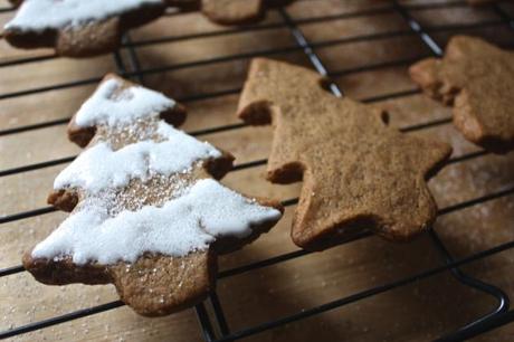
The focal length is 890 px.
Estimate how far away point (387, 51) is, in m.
0.37
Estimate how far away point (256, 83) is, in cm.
30.9
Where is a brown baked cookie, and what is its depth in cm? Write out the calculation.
Position in the image: (144, 205)
Edges: (102, 82), (182, 307)
Apparent size = √((182 - 102)² + (307 - 82)²) = 239 px
True size ≈ 7.0 cm
Depth = focal length × true size / apparent size = 890 × 7.0 / 239 = 26.1 cm
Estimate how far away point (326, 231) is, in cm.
26.4
